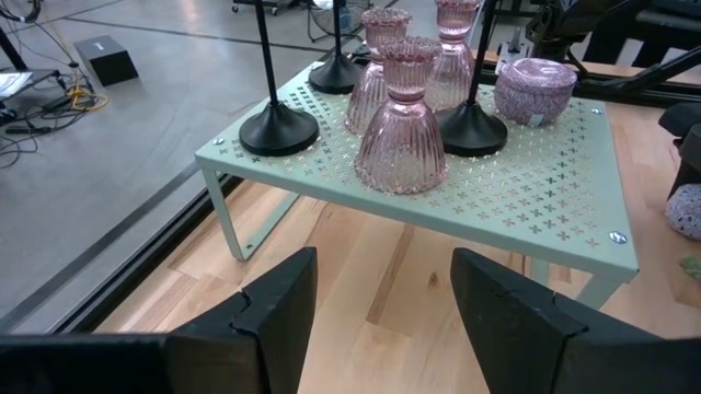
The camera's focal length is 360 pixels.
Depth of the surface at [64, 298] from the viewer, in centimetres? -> 133.4 cm
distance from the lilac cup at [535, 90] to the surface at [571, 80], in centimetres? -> 3.2 cm
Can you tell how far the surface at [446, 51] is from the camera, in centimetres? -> 31.8 cm
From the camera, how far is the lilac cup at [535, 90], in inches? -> 11.6 in
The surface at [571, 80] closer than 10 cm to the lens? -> No
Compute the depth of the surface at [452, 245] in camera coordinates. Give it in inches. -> 15.3 in
